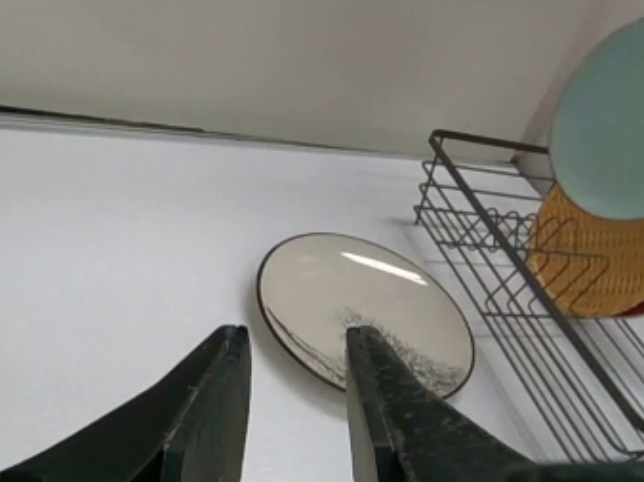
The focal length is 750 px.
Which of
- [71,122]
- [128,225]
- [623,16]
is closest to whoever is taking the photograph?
[128,225]

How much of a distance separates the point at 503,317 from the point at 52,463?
74.1 cm

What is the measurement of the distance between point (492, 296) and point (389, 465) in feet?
2.453

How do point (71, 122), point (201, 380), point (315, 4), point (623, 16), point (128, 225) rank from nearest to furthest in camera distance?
point (201, 380) < point (128, 225) < point (71, 122) < point (315, 4) < point (623, 16)

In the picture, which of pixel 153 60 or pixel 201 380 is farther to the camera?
pixel 153 60

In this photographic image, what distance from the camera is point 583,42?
3.434ft

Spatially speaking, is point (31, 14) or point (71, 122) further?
point (71, 122)

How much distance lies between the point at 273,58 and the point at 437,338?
0.373m

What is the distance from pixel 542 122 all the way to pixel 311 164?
0.430m

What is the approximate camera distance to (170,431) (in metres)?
0.090

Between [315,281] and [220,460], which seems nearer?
[220,460]

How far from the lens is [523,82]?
1.055 m

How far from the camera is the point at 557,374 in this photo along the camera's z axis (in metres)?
0.744

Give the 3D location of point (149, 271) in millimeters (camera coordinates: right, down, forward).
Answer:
(-148, 26, 639)

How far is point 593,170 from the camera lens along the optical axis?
26.48 inches

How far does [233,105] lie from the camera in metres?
0.871

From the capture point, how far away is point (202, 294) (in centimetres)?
64.3

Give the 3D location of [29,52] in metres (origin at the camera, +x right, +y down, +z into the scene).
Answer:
(-0.285, -0.184, 0.729)

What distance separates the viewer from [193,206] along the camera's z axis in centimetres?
73.3

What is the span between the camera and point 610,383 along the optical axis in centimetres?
61.8

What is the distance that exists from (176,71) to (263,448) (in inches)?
17.50

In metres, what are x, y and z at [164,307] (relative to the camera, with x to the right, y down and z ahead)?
(-0.130, 0.055, 0.614)

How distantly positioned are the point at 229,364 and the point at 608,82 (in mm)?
622
